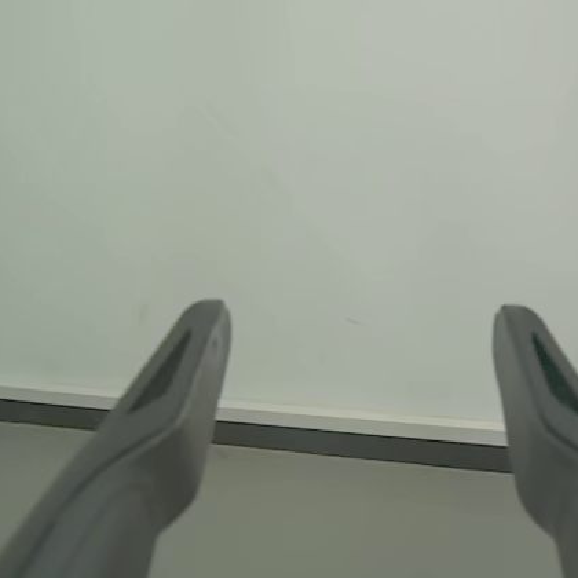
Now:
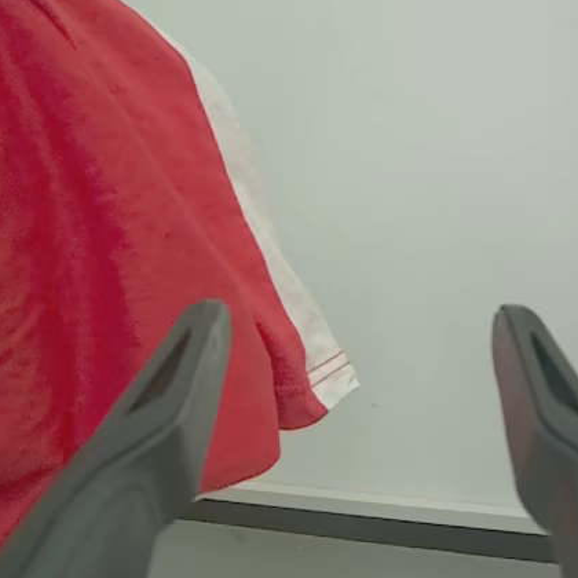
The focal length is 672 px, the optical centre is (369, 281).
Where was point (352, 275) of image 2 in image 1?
[330, 189]
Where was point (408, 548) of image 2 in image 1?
[387, 463]
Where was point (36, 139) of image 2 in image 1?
moved
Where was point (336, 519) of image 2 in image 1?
[317, 436]
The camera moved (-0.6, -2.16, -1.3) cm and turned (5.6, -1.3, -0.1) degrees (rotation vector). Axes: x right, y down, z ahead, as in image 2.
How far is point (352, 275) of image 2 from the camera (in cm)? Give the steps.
Same point in image 1: (330, 189)
Lens distortion: small
Corrected for the turn = (330, 189) rotated by (-5.6, 1.3, 0.1) degrees = (346, 255)
Parallax in y = 255 − 275 = -20 px
Pixels from centre = 255 − 281 = -26 px
Depth = (focal length × move down − pixels from centre × move ahead) ÷ parallax = (672 × (-2.16) − (-26) × (-1.3)) ÷ (-20) = (-1451.52 − 33.8) ÷ (-20) = -1485.32 ÷ (-20) = 74.3 cm
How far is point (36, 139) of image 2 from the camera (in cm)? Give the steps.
Same point in image 1: it moved, so can't triangulate
Estimated depth ≈ 17.7 cm
